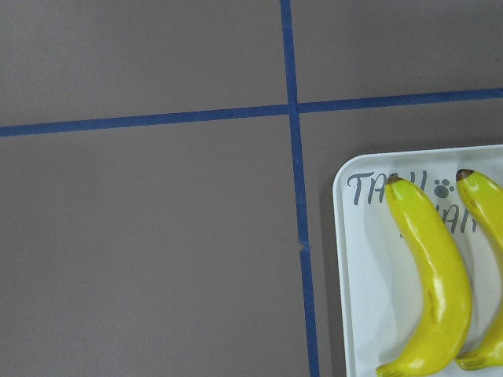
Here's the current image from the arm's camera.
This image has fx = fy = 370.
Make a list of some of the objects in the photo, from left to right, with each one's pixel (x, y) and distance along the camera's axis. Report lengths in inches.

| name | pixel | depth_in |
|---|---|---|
| white tray | [381, 297] | 14.2 |
| yellow banana | [442, 330] | 13.2 |
| yellow banana | [481, 195] | 13.1 |

